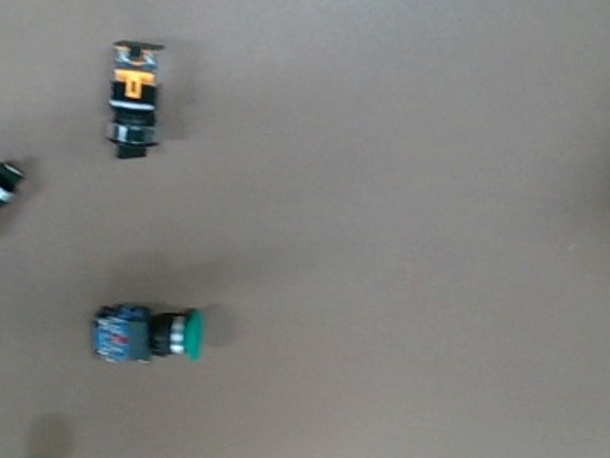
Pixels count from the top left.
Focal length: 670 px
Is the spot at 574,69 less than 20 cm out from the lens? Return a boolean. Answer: false
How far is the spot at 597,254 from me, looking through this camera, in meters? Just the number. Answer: 0.524
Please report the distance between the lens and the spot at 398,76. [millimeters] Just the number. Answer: 472
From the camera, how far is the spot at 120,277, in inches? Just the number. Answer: 19.7
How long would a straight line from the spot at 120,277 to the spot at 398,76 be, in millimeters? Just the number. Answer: 251
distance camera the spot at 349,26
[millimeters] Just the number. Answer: 460
